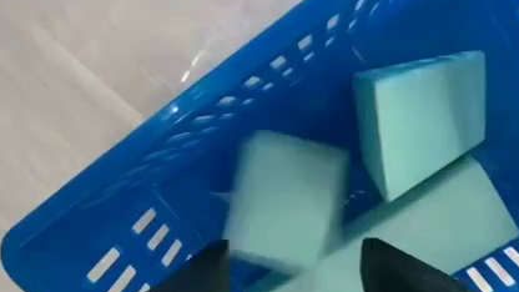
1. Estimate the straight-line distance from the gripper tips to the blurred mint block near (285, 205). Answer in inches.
approx. 1.0 inches
